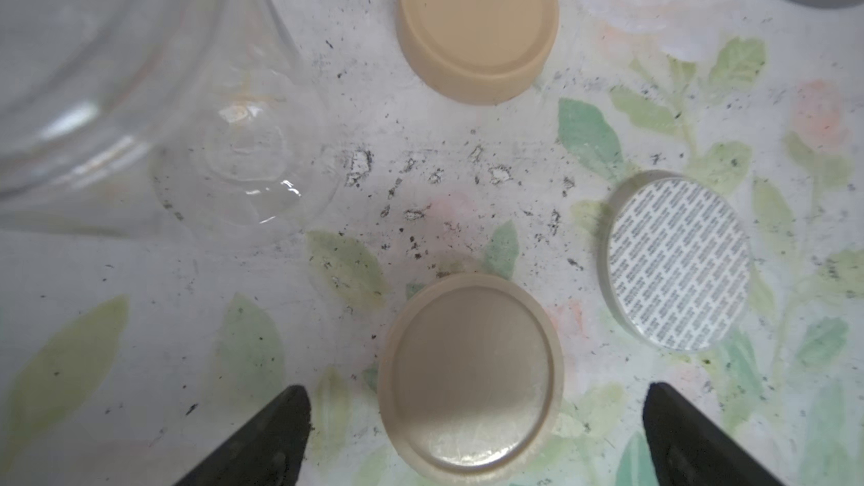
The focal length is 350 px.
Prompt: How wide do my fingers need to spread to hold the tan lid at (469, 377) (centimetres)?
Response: roughly 7.6 centimetres

